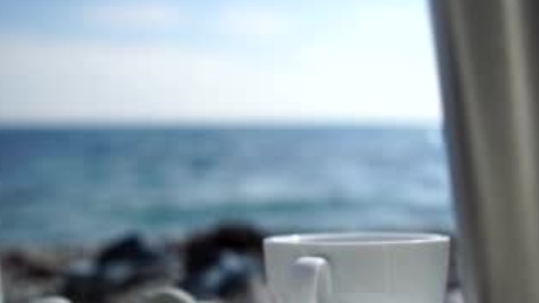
Question: Is the camera closer to the spot at (483, 234) than to the white ceramic cup?
Answer: yes

Question: Depth of the spot at (465, 77) from the viewer in mm? Use a full sentence.
Answer: Along the camera's viewing axis, the spot at (465, 77) is 321 mm out.

Question: What is the distance between the camera and the spot at (349, 295) in mm? Use a full sentence.
Answer: The spot at (349, 295) sits 429 mm from the camera.

Question: How far into the scene is the spot at (493, 283), counting from the camera in mm? Use a full sentence.
Answer: The depth of the spot at (493, 283) is 320 mm.

